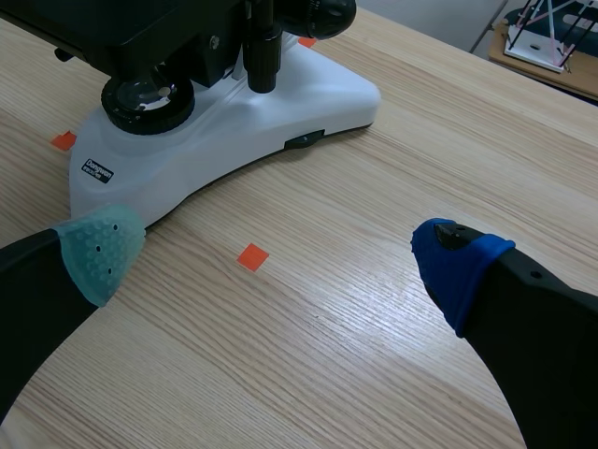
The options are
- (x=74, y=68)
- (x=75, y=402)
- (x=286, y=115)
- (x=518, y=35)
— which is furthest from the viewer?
(x=518, y=35)

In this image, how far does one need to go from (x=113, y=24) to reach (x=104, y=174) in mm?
133

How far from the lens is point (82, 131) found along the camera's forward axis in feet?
0.90

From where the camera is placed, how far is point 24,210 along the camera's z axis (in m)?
0.30

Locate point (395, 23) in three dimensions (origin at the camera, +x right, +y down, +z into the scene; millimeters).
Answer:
(124, -271, 495)

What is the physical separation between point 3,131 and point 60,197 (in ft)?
0.34

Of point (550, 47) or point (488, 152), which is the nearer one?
point (488, 152)

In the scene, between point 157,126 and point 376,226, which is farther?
point 376,226

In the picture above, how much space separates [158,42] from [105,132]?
13.1 cm

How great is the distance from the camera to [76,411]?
237 millimetres

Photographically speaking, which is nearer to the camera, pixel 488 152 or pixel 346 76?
pixel 346 76

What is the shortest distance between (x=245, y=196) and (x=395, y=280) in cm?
15.1

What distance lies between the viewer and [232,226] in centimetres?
31.6

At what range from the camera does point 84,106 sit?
1.204 feet

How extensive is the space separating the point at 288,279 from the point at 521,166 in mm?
282

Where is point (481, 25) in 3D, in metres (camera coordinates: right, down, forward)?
(0.669, -0.746, 1.368)

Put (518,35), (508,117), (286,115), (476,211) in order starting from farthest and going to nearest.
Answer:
(518,35) > (508,117) > (476,211) > (286,115)

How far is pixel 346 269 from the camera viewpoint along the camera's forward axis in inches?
12.12

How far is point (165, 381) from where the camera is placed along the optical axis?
25.2cm

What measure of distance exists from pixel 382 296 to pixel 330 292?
43 mm

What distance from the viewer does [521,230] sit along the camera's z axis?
1.135 feet

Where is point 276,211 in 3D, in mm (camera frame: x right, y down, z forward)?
(-26, -10, 328)

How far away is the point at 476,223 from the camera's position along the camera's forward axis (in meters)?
0.34
